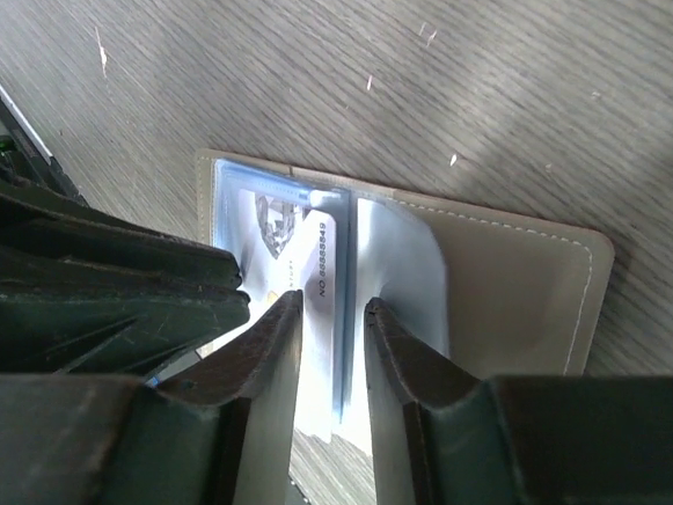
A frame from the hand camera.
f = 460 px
Work out how far point column 34, row 217 is from the camera's viewpoint.
a: 3 in
b: 13 in
c: 8 in
d: 5 in
d: 5 in
I'd like the distance from the camera to point column 109, row 371.
a: 9 in
b: 3 in
c: 6 in
d: 4 in
c: 6 in
how far apart point column 34, row 217 and point column 519, row 273
a: 11 in
b: 6 in
b: 6 in
Checking: how far is point column 81, row 291 from point column 70, row 187?
a: 8 in
b: 2 in
c: 1 in
d: 4 in
a: 8 in
Say which is more distant from the camera: point column 519, row 273 or point column 650, row 446.
a: point column 519, row 273
b: point column 650, row 446
a: point column 519, row 273
What depth would a depth sensor at the camera report for point column 70, row 187?
a: 21 in
b: 38 in
c: 6 in
d: 12 in
d: 12 in
At what distance from the camera does point column 81, row 291 appear?
a: 8 in
b: 5 in
b: 5 in
Point column 343, row 97 — depth?
a: 5 in
b: 3 in
a: 5 in
